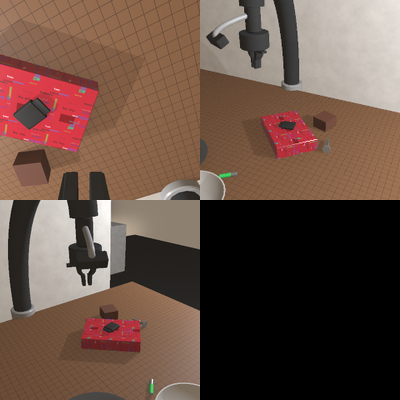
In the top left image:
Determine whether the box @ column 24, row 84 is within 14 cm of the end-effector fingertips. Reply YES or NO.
NO.
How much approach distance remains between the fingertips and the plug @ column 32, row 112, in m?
0.169 m.
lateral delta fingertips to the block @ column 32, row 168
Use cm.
Left: 9.3 cm.
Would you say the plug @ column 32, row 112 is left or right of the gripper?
Left.
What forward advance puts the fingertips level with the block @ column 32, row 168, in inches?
7.1 in.
